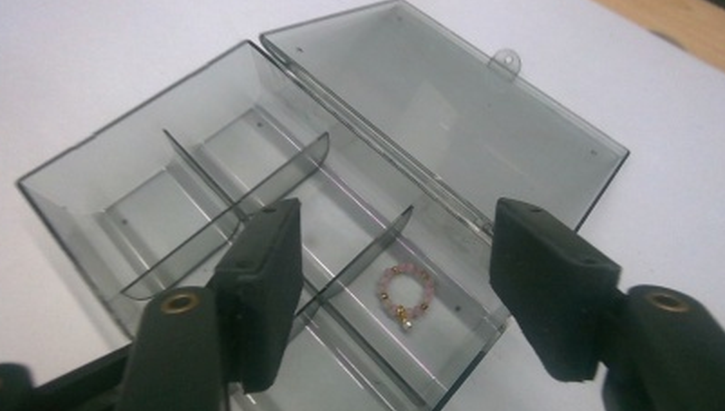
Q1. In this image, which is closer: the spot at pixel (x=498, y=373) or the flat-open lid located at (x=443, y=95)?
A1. the spot at pixel (x=498, y=373)

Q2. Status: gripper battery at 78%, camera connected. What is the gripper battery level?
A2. 78%

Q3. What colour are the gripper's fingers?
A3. The gripper's fingers are dark grey.

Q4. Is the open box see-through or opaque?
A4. The box is see-through, with a smoky tint.

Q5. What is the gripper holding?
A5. The gripper isn't holding anything.

